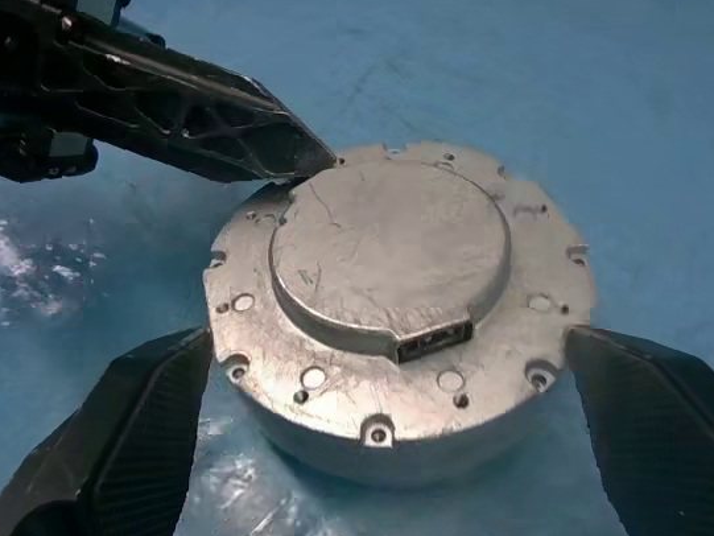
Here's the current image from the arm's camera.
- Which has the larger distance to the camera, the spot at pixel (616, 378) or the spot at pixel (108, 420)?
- the spot at pixel (616, 378)
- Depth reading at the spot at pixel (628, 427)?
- 8.2cm
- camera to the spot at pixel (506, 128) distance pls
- 21.5cm
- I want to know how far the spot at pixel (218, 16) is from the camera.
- 29.6cm
